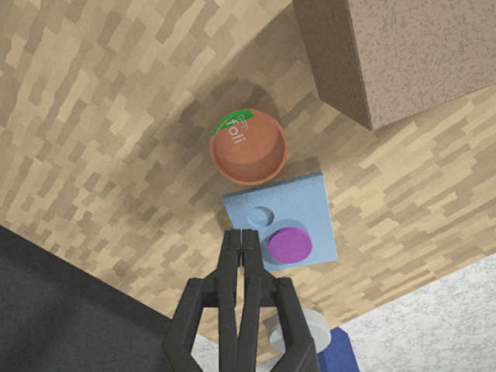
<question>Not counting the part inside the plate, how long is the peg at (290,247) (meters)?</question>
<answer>0.006</answer>
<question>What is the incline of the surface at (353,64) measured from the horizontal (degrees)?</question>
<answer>89</answer>
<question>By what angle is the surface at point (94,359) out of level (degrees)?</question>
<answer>90</answer>
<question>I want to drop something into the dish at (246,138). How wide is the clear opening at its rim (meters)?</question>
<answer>0.064</answer>
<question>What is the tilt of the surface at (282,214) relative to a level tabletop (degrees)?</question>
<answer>0</answer>
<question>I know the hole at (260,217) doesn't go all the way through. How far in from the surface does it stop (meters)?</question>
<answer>0.004</answer>
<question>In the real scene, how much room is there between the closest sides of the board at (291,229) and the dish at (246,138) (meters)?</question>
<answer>0.008</answer>
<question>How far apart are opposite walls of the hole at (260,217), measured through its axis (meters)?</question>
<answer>0.028</answer>
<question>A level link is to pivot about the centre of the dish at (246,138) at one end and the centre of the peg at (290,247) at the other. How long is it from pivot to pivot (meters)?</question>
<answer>0.119</answer>
